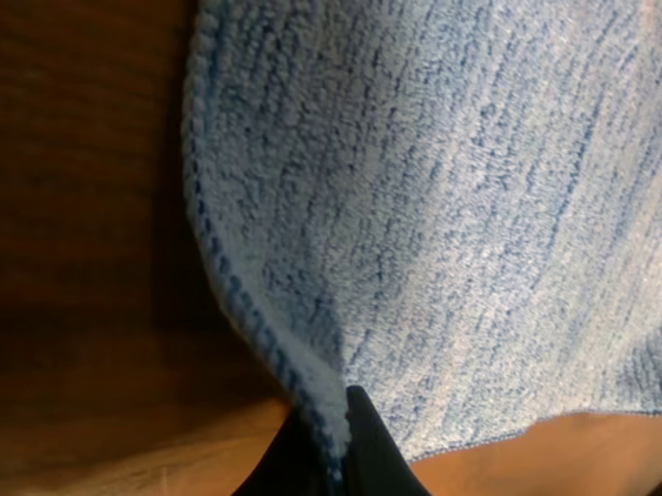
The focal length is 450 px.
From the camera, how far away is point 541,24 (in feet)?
0.364

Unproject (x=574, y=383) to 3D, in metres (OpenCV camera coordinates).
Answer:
(0.109, 0.061, 0.199)

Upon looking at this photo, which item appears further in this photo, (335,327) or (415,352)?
(415,352)

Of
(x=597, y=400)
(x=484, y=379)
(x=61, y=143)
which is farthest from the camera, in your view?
(x=597, y=400)

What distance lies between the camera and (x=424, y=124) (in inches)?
3.90

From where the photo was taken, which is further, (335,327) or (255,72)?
(335,327)

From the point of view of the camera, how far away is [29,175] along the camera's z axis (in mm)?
60

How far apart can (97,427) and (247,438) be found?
33 millimetres

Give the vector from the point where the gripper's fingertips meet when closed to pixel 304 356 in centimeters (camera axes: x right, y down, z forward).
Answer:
(-0.4, -1.1, 0.0)

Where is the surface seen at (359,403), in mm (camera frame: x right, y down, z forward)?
(5, 29, 82)

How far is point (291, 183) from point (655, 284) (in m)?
0.223

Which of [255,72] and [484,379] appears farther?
[484,379]

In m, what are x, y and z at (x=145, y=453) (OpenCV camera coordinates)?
(-0.035, 0.039, 0.083)

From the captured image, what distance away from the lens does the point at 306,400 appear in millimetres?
76

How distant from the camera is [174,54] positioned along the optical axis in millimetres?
66

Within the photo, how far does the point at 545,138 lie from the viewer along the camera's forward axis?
12.8 cm

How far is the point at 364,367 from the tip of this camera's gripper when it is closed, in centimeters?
2.0

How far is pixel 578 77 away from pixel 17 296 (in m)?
0.144

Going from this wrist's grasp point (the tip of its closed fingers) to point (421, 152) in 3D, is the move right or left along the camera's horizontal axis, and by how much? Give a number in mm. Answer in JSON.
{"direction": "right", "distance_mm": 22}

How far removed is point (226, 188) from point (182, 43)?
0.076ft

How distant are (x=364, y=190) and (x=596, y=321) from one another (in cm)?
14.9

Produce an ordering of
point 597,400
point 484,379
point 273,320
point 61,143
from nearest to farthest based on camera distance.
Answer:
point 61,143
point 273,320
point 484,379
point 597,400

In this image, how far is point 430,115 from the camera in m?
0.099

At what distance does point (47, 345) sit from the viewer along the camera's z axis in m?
0.067

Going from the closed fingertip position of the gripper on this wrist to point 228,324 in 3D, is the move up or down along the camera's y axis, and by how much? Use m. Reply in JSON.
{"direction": "up", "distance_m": 0.019}

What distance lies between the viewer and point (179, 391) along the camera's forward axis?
0.273 ft

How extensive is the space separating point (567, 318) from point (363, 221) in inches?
4.67
